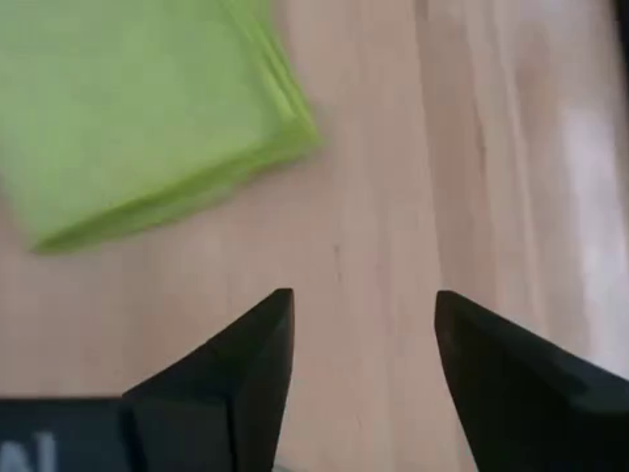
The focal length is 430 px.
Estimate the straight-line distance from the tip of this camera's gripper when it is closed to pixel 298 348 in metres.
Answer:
0.135

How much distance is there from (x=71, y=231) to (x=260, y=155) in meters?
0.099

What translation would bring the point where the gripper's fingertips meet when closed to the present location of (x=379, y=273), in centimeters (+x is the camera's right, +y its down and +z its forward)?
(2.5, 0.5, 15.1)

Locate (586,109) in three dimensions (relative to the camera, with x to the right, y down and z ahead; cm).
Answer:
(23.7, -11.0, 36.0)

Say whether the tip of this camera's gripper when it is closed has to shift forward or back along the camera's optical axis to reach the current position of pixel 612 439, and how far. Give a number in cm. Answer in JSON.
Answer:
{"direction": "back", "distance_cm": 6.0}

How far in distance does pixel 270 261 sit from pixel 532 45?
0.289 m

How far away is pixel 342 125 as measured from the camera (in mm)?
264

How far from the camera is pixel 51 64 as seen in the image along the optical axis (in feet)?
0.682

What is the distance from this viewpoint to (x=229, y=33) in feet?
0.799

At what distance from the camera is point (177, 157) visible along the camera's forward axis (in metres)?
0.224

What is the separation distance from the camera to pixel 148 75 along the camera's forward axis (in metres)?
0.224

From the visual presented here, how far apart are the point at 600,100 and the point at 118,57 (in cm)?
38.8

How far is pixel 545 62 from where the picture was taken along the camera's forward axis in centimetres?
34.8

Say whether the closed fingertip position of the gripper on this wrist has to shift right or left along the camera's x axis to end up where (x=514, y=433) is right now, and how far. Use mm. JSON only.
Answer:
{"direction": "right", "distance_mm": 18}

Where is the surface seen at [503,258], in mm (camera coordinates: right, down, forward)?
(135, 16, 299)

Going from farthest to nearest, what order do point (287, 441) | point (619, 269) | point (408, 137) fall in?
1. point (619, 269)
2. point (408, 137)
3. point (287, 441)

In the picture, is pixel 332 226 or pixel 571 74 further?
pixel 571 74

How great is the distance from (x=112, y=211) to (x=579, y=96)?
0.377m

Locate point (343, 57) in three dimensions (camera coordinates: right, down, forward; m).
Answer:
(0.019, -0.115, 0.272)

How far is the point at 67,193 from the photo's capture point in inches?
7.99

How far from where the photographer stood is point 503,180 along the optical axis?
1.017 feet

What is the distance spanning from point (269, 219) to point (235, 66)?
0.089 m

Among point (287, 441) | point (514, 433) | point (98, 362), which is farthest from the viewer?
point (287, 441)

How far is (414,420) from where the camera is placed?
10.04 inches

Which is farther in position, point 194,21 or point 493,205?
point 493,205

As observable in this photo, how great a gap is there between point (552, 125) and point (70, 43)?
34.0cm

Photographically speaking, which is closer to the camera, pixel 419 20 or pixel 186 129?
pixel 186 129
